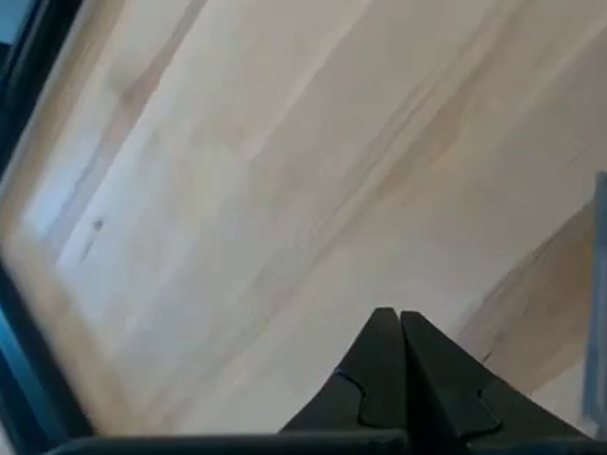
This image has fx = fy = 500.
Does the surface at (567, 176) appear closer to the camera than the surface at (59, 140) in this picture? Yep
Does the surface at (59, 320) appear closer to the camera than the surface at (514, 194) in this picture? Nope
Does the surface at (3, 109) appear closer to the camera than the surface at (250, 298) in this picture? Nope
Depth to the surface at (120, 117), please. ~35cm
